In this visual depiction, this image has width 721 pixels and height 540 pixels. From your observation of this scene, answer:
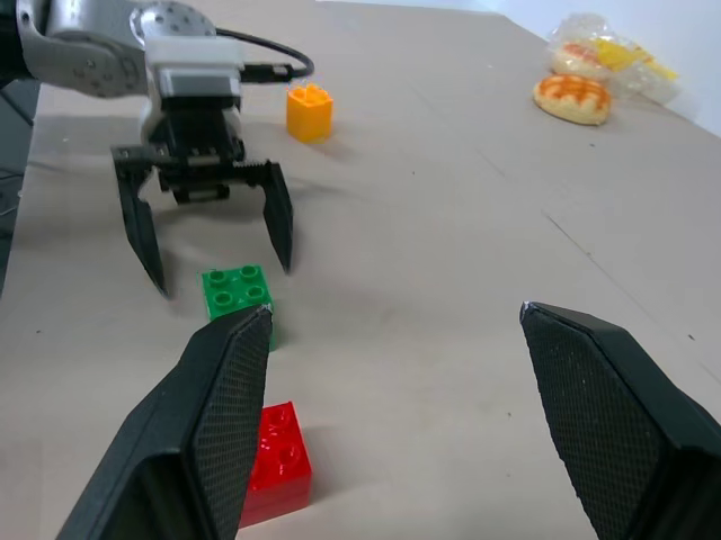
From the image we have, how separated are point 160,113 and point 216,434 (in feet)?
0.763

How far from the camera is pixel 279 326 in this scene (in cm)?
25.1

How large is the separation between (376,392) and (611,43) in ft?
2.151

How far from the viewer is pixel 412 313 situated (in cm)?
27.3

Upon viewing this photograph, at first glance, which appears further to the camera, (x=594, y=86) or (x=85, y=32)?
(x=594, y=86)

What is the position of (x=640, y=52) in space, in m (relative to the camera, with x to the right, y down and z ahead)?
(0.398, -0.302, 0.627)

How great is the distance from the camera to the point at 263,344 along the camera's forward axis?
0.315 ft

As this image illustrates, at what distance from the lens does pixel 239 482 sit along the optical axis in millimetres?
74

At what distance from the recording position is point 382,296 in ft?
0.916

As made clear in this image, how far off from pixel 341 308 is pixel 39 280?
6.69 inches

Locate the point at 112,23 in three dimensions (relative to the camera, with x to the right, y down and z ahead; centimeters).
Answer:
(-14.3, -14.4, 26.2)

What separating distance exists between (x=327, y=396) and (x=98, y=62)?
240 millimetres

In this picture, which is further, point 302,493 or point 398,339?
point 398,339

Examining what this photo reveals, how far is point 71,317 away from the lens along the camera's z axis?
234mm

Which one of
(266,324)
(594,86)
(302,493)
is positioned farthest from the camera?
(594,86)

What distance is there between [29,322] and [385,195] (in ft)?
0.821

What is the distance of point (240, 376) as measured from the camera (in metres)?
0.078

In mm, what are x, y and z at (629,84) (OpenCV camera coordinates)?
(393, -264, 644)

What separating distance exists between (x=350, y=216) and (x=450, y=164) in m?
0.141

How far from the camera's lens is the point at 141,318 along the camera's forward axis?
0.240m

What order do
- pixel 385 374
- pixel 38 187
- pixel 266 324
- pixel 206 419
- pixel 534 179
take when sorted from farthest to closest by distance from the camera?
pixel 534 179, pixel 38 187, pixel 385 374, pixel 266 324, pixel 206 419

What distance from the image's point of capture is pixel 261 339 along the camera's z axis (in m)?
0.096

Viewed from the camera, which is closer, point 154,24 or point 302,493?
point 302,493
